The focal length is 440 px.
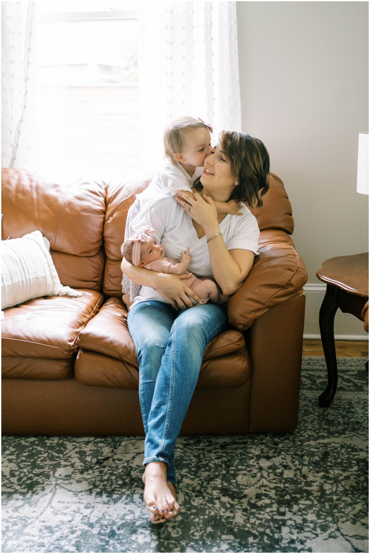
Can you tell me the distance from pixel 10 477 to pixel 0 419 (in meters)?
0.25

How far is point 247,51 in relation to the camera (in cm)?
239

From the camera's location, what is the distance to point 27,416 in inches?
66.5

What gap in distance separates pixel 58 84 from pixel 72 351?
1782 mm

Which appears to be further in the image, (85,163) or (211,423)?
(85,163)

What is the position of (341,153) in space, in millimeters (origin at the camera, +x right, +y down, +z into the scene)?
(882, -701, 2467)

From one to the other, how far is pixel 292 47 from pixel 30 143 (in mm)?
1545

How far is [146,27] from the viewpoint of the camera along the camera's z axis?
2.31 meters

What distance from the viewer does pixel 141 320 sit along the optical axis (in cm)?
161

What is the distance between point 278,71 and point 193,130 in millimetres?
1031

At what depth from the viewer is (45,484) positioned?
1465 mm

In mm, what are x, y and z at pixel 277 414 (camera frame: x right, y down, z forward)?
(359, 530, 1688)

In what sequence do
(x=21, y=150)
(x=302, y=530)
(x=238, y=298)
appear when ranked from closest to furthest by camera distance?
(x=302, y=530)
(x=238, y=298)
(x=21, y=150)

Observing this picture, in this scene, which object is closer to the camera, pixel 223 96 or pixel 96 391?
pixel 96 391

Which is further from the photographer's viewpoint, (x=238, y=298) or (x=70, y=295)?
(x=70, y=295)

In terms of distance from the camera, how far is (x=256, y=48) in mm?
2379

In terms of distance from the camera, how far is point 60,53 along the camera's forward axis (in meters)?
2.61

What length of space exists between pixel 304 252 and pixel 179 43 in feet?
4.46

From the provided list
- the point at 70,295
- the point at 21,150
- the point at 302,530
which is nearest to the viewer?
the point at 302,530

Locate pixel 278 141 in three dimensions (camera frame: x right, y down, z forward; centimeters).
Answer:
(53, -77, 248)

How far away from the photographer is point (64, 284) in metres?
2.17

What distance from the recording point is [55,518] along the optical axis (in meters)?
1.33

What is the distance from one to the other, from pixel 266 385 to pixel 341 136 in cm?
155
